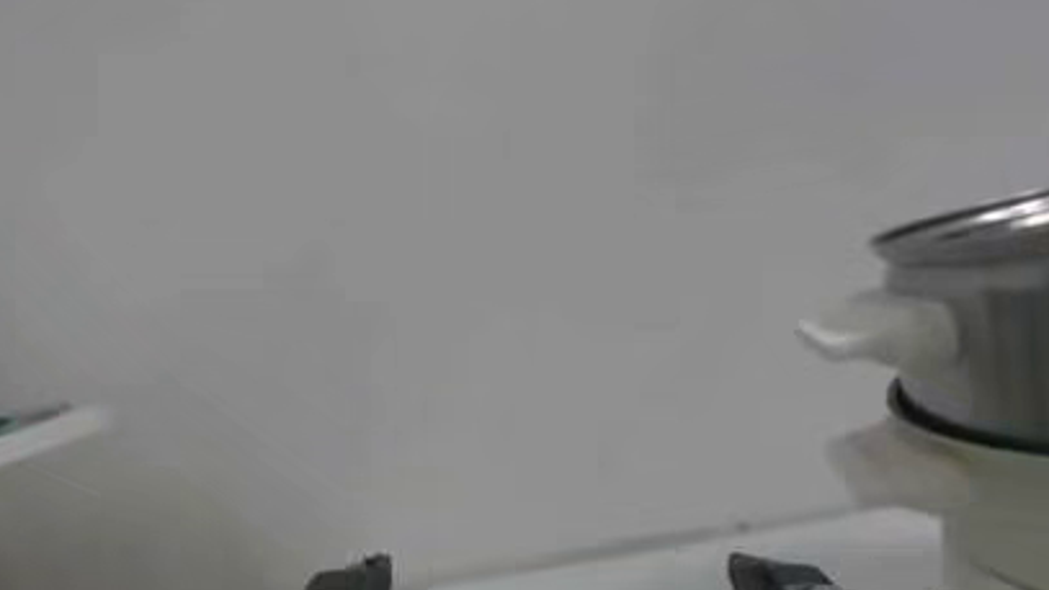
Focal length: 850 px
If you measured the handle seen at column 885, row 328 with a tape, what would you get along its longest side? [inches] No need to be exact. 2 inches
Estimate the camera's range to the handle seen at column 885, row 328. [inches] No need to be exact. 12 inches
